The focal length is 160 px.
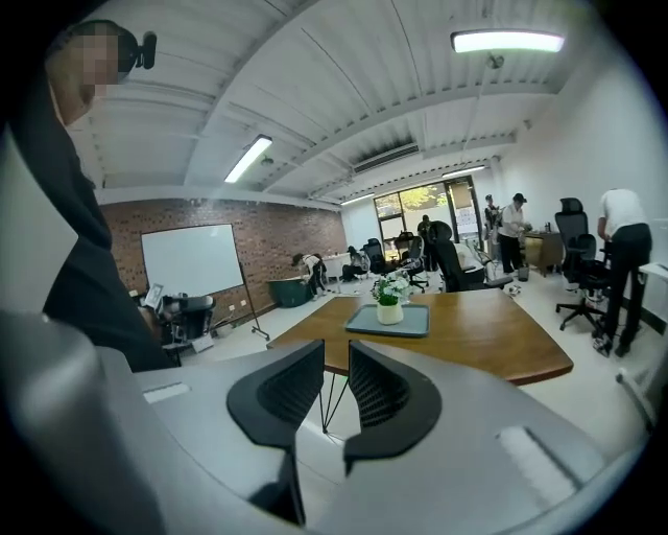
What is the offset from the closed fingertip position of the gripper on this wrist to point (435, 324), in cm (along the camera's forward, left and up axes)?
(40.2, -38.0, -17.2)

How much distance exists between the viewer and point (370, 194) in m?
4.800

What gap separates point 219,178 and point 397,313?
370.1 cm

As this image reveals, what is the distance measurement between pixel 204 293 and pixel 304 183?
3.503 m

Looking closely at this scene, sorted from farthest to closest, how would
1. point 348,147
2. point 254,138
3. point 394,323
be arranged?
point 348,147, point 254,138, point 394,323

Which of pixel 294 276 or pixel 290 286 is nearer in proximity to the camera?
pixel 290 286

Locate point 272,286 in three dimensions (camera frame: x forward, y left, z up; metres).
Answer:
(3.291, 1.377, -0.498)

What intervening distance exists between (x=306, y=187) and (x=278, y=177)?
50.71 inches

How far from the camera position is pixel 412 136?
2.358 metres

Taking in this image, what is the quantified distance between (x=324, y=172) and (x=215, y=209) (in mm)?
2595

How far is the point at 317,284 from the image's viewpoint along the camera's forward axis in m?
3.757

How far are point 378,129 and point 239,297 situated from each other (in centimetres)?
402.3

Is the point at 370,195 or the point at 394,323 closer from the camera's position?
the point at 394,323

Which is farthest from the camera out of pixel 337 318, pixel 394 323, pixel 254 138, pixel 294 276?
pixel 294 276

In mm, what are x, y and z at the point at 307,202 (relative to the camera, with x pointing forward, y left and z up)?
(4682, 885, 1938)

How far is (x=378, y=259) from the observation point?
3.555m

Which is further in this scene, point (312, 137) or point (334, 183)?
point (334, 183)

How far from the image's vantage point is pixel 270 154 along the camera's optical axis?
7.699 feet

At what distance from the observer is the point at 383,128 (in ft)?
6.986

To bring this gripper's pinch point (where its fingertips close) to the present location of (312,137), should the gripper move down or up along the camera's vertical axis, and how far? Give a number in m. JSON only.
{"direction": "up", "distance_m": 2.156}

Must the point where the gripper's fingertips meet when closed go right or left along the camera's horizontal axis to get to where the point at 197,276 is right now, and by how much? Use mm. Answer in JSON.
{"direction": "left", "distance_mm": 1745}

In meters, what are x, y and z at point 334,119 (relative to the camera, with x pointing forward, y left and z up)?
(1.834, 0.017, 2.132)

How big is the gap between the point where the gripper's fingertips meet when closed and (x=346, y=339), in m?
0.512

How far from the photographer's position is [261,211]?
339.7 centimetres

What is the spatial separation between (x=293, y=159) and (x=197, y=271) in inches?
101.69

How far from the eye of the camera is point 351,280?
4.713 metres

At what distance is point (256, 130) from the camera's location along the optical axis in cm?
166.7
